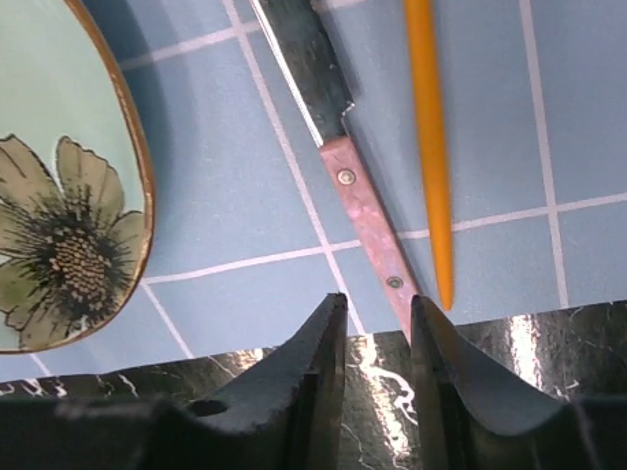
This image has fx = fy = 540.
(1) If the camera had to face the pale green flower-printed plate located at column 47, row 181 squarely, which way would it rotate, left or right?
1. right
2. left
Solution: 2
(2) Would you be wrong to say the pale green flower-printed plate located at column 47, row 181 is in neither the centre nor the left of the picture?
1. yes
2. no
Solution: 1
